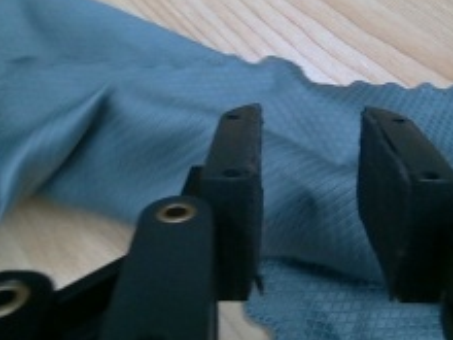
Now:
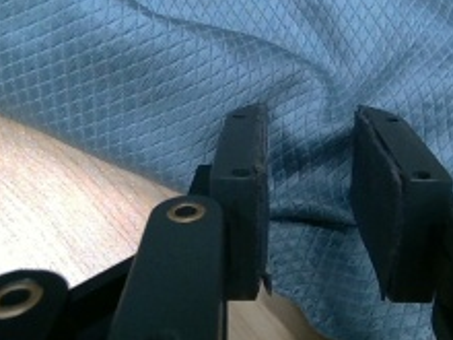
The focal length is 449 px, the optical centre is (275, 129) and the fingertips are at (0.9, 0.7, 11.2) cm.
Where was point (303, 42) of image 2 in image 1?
[304, 145]
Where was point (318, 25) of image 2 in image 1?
[314, 137]
